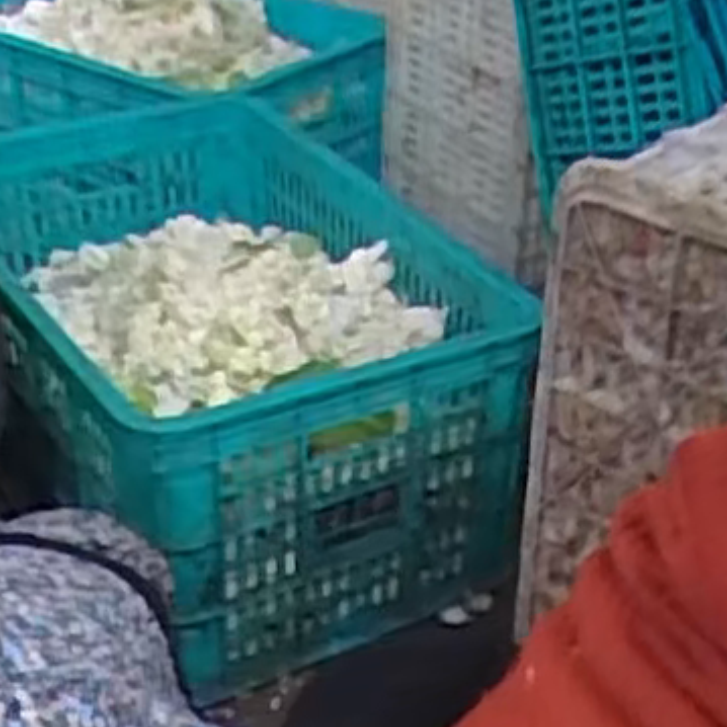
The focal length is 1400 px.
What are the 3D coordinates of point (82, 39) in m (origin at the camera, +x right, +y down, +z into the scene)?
(-0.344, -0.397, 1.776)

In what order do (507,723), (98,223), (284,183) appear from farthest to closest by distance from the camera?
(98,223)
(284,183)
(507,723)

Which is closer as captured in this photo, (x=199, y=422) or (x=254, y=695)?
(x=199, y=422)

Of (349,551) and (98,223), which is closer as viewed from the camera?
(349,551)

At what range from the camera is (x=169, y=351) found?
1.129m

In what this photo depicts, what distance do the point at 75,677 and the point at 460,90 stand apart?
3.758 ft

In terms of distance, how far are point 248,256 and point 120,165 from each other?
361 mm

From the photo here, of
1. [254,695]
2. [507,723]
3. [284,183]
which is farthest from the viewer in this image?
[284,183]

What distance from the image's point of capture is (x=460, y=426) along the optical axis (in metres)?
1.105

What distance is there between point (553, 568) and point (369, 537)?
9.96 inches

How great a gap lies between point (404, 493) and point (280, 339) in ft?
0.537

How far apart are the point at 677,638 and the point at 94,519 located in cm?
51.2

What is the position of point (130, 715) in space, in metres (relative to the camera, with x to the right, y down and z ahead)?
(-0.095, 0.144, 0.571)

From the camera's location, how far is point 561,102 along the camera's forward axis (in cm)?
132.5

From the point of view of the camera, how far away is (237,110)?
149.1 centimetres

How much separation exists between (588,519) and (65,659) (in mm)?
350

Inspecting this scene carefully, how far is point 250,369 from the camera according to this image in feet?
3.695

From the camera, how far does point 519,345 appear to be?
1079mm

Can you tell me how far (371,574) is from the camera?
3.723 ft

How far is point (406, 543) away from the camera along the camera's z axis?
1.139 m

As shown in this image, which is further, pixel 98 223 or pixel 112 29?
pixel 112 29

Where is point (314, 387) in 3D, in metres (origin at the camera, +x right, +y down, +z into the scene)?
(-0.034, 0.017, 0.994)

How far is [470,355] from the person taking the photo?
1.062m
